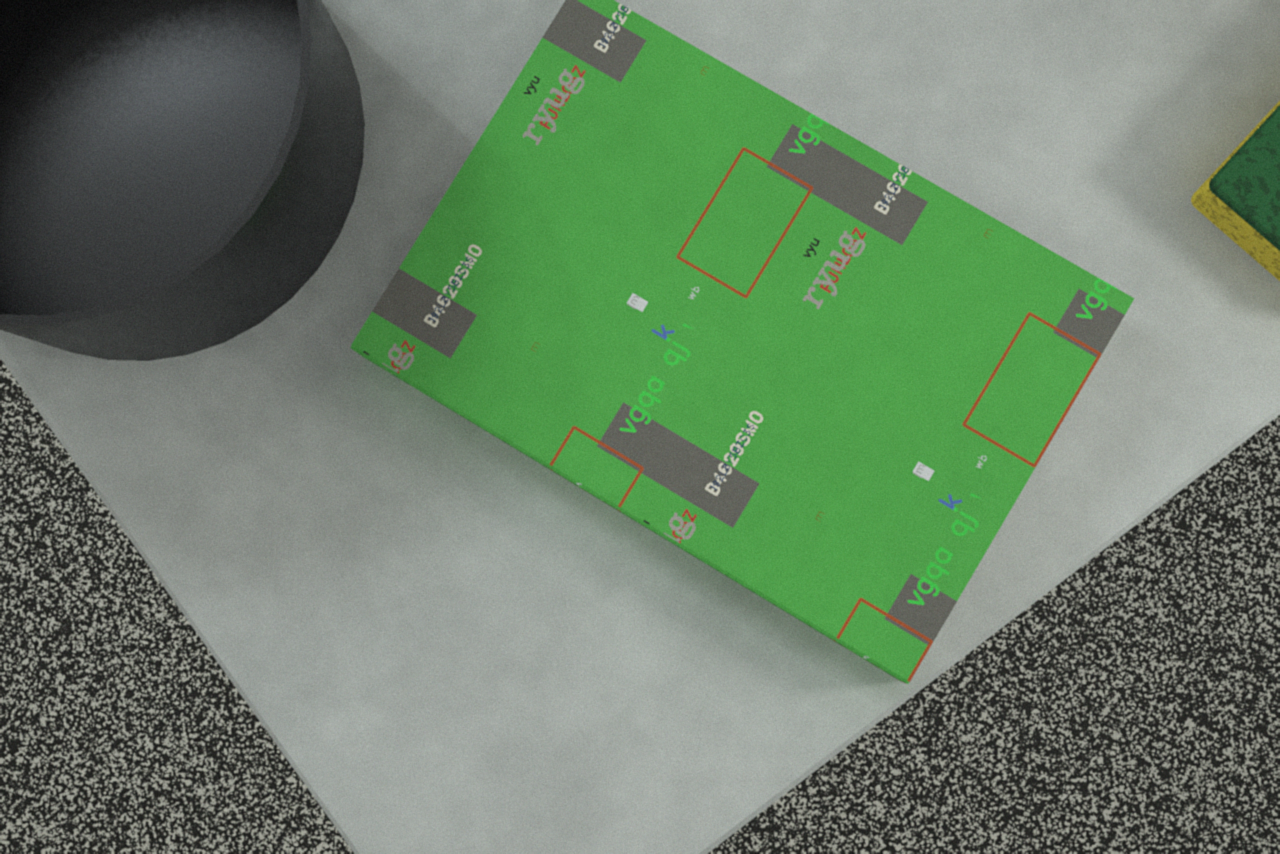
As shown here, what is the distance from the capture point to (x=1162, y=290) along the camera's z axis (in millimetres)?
603

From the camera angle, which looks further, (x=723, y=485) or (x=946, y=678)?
(x=946, y=678)

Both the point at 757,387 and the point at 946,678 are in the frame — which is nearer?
the point at 757,387

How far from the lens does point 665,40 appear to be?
1.950ft

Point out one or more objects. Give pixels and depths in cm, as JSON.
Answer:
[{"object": "book", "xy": [743, 330], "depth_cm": 58.3}]

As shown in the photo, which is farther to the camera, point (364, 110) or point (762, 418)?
point (364, 110)

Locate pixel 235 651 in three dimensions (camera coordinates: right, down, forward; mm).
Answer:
(-143, 80, 602)

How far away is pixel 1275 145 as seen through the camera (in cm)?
57.8

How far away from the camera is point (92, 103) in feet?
2.038

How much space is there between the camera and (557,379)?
58.4cm

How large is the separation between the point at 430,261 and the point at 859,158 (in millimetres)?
153

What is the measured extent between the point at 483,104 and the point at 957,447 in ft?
0.692

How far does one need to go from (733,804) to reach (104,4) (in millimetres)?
369

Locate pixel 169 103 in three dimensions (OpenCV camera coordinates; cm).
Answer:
(-17.2, -11.8, 62.0)

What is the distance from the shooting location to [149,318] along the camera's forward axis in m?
0.543

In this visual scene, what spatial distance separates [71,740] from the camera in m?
1.342

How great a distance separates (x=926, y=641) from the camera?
1.868 feet

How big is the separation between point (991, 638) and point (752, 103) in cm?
81.6
